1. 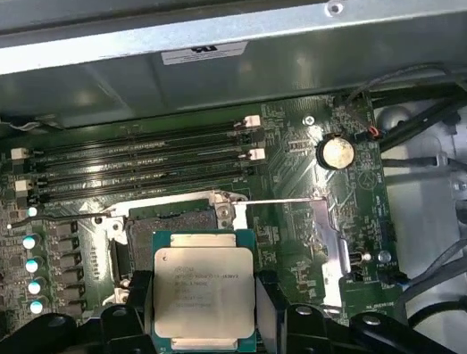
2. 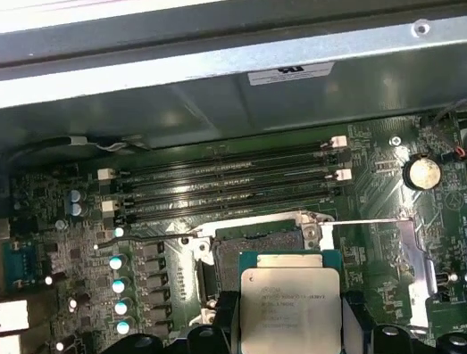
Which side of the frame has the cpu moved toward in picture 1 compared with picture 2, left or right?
Left
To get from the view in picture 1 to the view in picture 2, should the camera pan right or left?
Left
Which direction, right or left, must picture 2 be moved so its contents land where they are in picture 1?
Left
